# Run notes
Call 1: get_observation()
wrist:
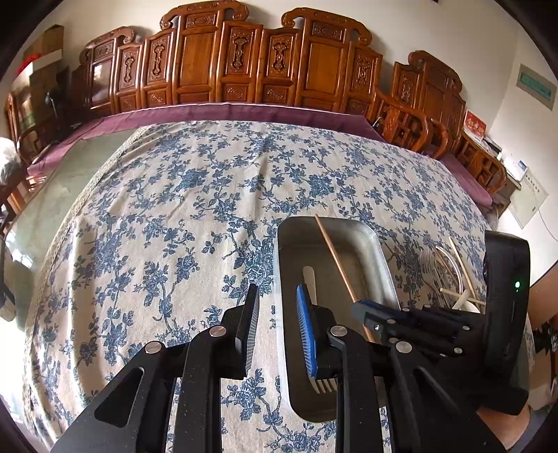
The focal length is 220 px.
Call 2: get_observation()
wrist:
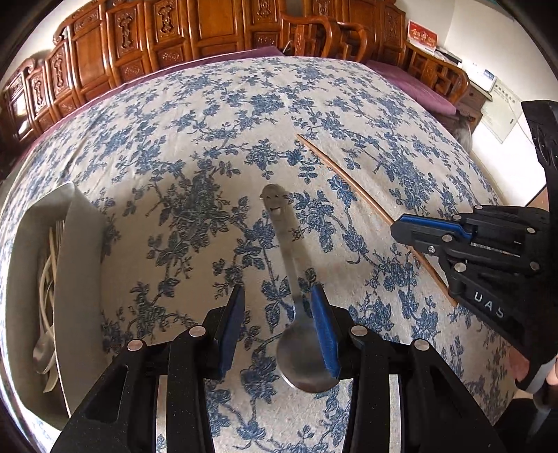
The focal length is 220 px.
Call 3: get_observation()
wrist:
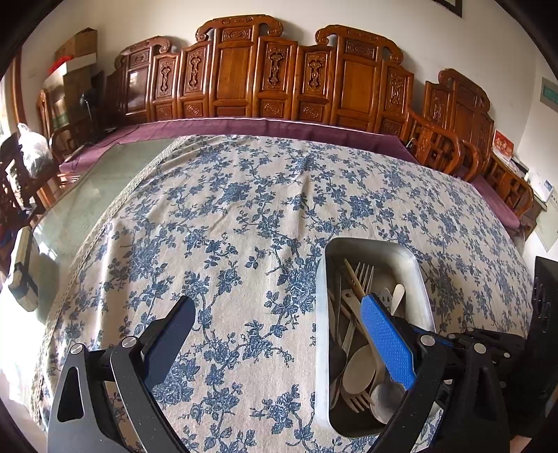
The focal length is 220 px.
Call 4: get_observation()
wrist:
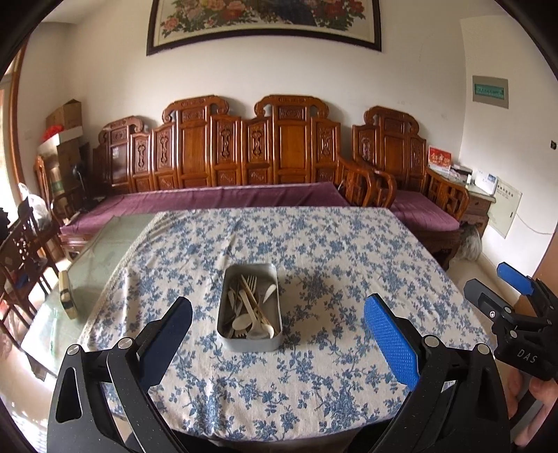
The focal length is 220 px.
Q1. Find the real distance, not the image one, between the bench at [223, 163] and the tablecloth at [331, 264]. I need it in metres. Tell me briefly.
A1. Around 1.147 m, point to point.

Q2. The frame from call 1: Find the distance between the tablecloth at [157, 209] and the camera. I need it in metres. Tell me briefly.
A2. Close to 0.296 m.

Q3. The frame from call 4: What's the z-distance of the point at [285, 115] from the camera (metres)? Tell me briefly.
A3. 1.320 m.

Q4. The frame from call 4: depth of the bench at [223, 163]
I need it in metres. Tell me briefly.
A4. Roughly 1.416 m from the viewpoint.

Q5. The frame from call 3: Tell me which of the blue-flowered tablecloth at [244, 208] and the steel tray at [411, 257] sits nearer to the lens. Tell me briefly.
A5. The steel tray is the nearer one.

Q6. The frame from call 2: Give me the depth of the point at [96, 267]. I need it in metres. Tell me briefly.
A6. It's 0.135 m away.

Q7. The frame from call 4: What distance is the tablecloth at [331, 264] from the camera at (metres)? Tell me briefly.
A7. 0.602 m or so.

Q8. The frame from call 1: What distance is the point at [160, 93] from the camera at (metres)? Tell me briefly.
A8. Looks like 0.901 m.

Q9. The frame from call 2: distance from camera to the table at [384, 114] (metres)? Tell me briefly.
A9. Roughly 0.277 m from the viewpoint.

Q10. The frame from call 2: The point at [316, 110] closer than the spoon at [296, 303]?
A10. nope

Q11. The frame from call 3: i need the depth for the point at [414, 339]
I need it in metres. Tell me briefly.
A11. The depth is 0.069 m.

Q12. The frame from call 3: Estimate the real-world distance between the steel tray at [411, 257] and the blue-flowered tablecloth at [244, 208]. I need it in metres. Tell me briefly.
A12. 0.262 m

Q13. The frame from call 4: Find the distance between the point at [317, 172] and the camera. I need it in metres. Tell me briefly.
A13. Depth: 1.468 m.

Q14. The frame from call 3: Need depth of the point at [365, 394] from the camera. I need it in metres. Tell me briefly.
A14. Roughly 0.157 m.

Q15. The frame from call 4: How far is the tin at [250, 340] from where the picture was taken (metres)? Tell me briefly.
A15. Around 0.345 m.

